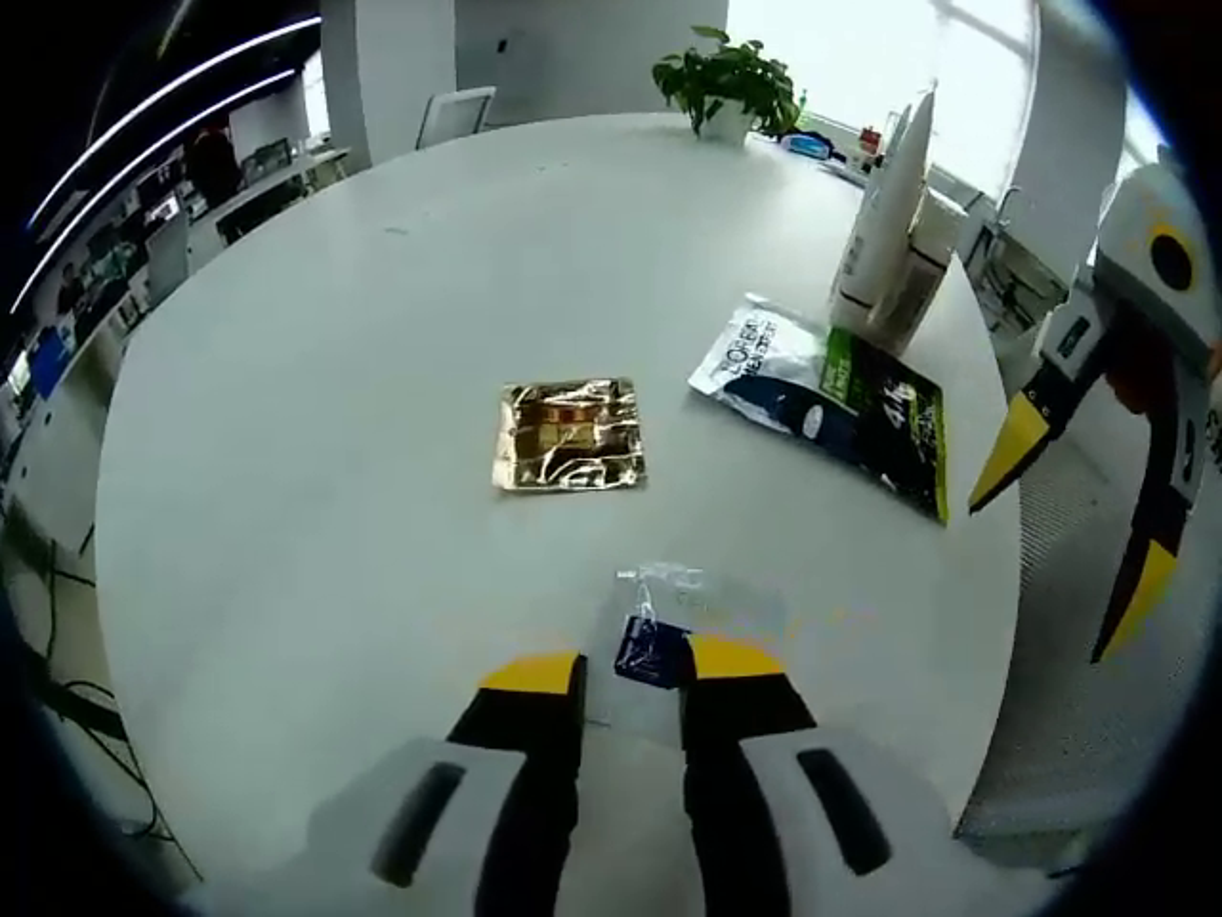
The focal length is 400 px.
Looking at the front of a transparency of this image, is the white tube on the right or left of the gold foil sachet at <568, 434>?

Right

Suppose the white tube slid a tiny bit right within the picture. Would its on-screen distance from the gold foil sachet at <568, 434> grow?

Yes

